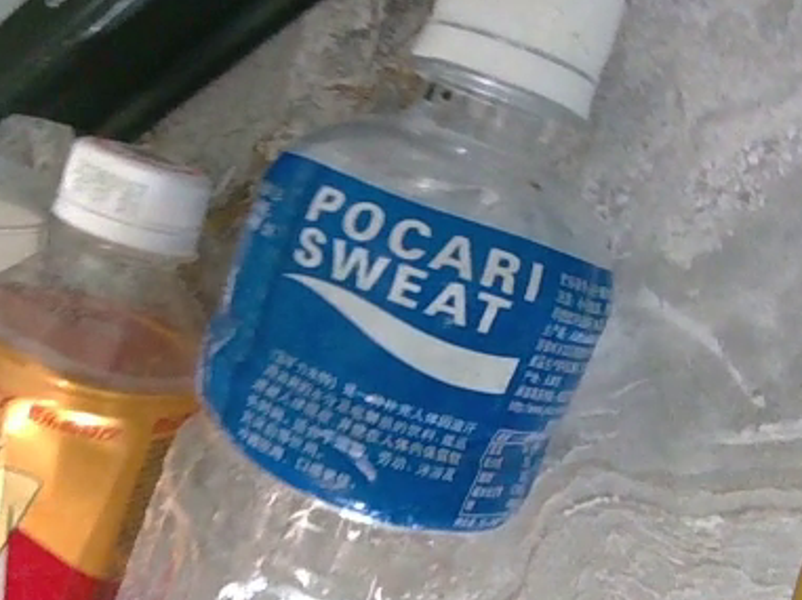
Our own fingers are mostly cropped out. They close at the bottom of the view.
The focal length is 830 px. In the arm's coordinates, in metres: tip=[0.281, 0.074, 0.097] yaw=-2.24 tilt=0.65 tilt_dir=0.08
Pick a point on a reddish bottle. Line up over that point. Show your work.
Reddish bottle: pixel (22, 497)
Spot straight below the gripper: (508, 513)
Error right in the picture ≈ -0.092 m
Error up in the picture ≈ -0.003 m
Picture right, in the arm's axes = (cos(yaw), sin(yaw)) = (cos(-2.24), sin(-2.24)) = (-0.620, -0.784)
Picture up, in the arm's axes = (-sin(yaw), cos(yaw)) = (0.784, -0.620)
Move = error right × picture right + error up × picture up = -0.092 × (-0.620, -0.784) + (-0.003) × (0.784, -0.620) = (0.055, 0.074) m
Target = tip + move = (0.281, 0.074) + (0.055, 0.074) = (0.336, 0.148) m
Length of the move = √(0.055² + 0.074²) = 0.092 m
Lined up to begin with (within 0.02 m)? 0.092 ≥ 0.02, so no
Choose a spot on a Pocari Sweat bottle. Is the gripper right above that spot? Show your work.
Pocari Sweat bottle: pixel (401, 392)
Spot straight below the gripper: (508, 513)
Error right in the picture ≈ -0.010 m
Error up in the picture ≈ 0.020 m
Picture right, in the arm's axes = (cos(yaw), sin(yaw)) = (cos(-2.24), sin(-2.24)) = (-0.620, -0.784)
Picture up, in the arm's axes = (-sin(yaw), cos(yaw)) = (0.784, -0.620)
Move = error right × picture right + error up × picture up = -0.010 × (-0.620, -0.784) + 0.020 × (0.784, -0.620) = (0.022, -0.005) m
Target = tip + move = (0.281, 0.074) + (0.022, -0.005) = (0.303, 0.069) m
Length of the move = √(0.022² + (-0.005)²) = 0.023 m
Lined up (within 0.02 m)? 0.023 ≥ 0.02, so no
